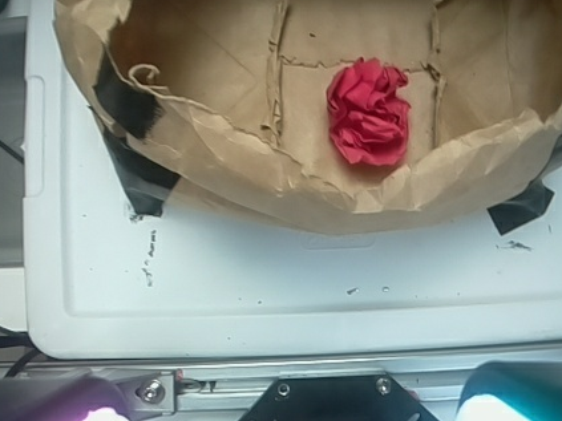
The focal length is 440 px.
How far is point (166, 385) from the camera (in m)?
0.279
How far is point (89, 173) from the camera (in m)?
0.289
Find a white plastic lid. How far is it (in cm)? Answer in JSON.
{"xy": [339, 283], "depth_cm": 28.4}
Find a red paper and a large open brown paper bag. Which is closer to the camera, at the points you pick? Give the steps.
Red paper: pixel (367, 112), depth: about 24.7 cm
Large open brown paper bag: pixel (221, 157), depth: about 16.9 cm
Compare the depths: 16.9 < 24.7
Closer to the camera: large open brown paper bag
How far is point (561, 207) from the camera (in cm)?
28.5
